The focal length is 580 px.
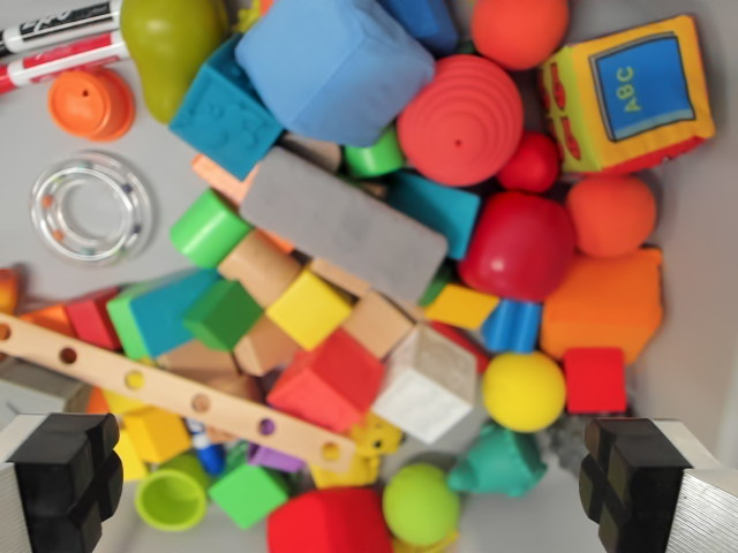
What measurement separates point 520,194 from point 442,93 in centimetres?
8.8

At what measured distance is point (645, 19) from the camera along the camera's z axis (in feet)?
1.250

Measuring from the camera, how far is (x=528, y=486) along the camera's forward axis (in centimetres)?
45.2

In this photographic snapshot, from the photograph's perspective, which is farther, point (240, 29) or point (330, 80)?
point (240, 29)

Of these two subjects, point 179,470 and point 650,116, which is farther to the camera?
point 179,470

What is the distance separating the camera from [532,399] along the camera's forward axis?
0.430m

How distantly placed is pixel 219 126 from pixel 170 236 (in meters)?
0.097

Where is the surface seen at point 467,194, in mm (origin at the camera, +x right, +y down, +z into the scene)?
(57, -55, 392)

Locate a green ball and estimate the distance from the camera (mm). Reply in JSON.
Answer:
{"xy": [420, 505], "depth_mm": 464}

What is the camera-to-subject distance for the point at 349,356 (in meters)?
0.440

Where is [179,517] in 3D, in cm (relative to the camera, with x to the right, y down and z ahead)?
(-15.7, 18.9, 49.1)

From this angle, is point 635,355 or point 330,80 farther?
point 635,355

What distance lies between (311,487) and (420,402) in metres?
0.140

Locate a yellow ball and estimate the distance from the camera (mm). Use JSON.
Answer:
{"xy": [524, 392], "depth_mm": 430}

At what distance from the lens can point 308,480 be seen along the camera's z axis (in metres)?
0.503

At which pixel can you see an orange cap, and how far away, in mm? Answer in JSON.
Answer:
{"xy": [90, 104], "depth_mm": 392}

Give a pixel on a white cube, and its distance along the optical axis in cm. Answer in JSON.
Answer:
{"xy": [426, 384], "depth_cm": 41.5}

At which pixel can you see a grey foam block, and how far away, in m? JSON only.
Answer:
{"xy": [343, 224], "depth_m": 0.373}

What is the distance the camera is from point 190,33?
0.357 m

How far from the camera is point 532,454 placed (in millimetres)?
460

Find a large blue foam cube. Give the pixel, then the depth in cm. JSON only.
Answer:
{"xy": [334, 63], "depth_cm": 30.6}

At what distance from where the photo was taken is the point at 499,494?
0.503 metres

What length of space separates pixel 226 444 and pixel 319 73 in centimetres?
31.1
